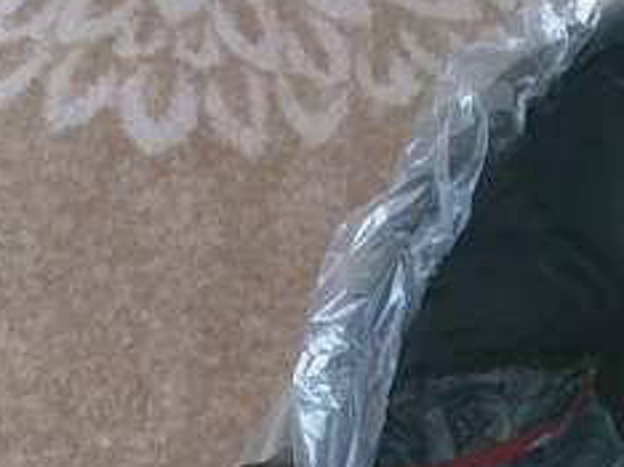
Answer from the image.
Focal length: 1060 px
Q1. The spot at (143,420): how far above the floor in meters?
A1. About 0.000 meters.

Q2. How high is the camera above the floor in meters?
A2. About 0.437 meters.

